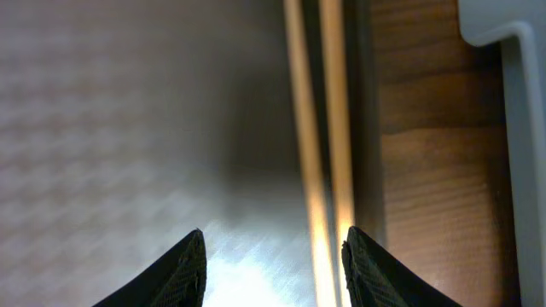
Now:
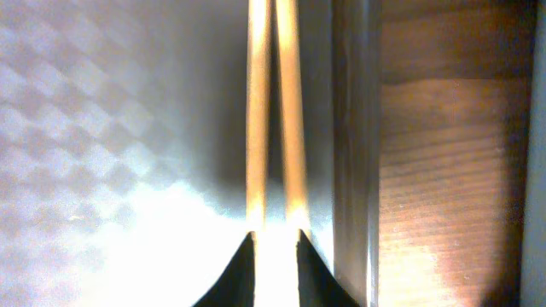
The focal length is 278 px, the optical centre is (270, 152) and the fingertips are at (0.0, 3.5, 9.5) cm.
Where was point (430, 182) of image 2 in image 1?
[429, 215]
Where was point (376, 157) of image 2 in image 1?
[382, 195]
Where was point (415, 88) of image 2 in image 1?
[410, 136]
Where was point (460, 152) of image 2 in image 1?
[452, 188]
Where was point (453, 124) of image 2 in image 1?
[444, 165]
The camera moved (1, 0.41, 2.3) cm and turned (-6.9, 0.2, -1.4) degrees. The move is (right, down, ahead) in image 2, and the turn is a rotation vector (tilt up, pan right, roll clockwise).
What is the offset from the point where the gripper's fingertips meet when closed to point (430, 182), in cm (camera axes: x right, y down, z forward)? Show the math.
In image 1: (429, 215)
Lens distortion: small
Without the rotation = (429, 215) rotated by (6.9, -0.2, 1.4) degrees = (423, 184)
Disparity in x = 423 - 430 = -7 px, too small to triangulate
Depth: about 12.5 cm
Right of the camera = (x - centre x) * depth / focal length = (430 - 270) * 12.5 / 278 = 7.2 cm
Down from the camera = (y - centre y) * depth / focal length = (182 - 152) * 12.5 / 278 = 1.3 cm
Offset = (right, down, depth) - fingertips = (7.2, 1.3, 12.5) - (0.0, 3.5, 9.5) = (7.2, -2.2, 3.0) cm
Is that point where the fingertips would close? no
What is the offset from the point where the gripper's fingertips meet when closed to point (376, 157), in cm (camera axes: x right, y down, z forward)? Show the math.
In image 1: (382, 195)
Lens distortion: small
Without the rotation = (382, 195) rotated by (6.9, -0.2, 1.4) degrees = (379, 164)
Disparity in y = 164 - 157 = 7 px, too small to triangulate
Depth: about 12.1 cm
Right of the camera = (x - centre x) * depth / focal length = (376 - 270) * 12.1 / 278 = 4.6 cm
Down from the camera = (y - centre y) * depth / focal length = (157 - 152) * 12.1 / 278 = 0.2 cm
Offset = (right, down, depth) - fingertips = (4.6, 0.2, 12.1) - (0.0, 3.5, 9.5) = (4.6, -3.3, 2.6) cm
Is that point where the fingertips would close? no
